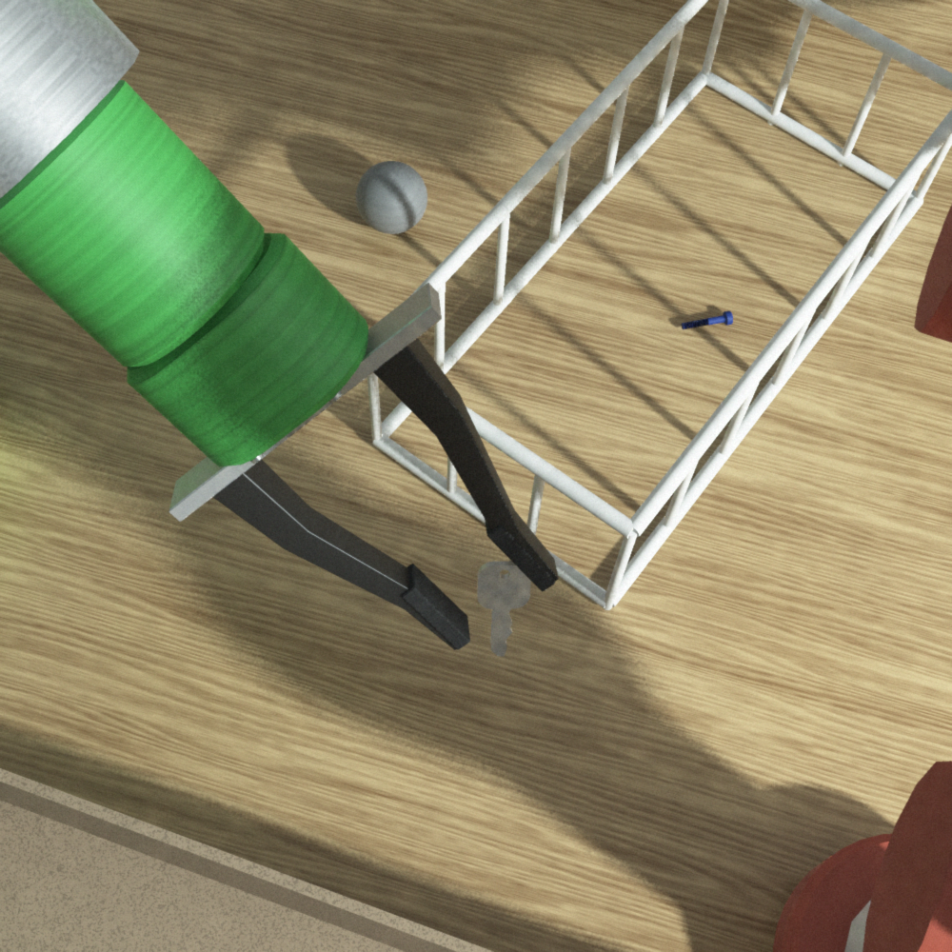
**Estimate the ball's real width, not how big it looks in the image.
(a) 4cm (b) 2cm**
a

**distance from the bolt at (710, 321) to the ball at (391, 197)?
(a) 10cm (b) 19cm**
b

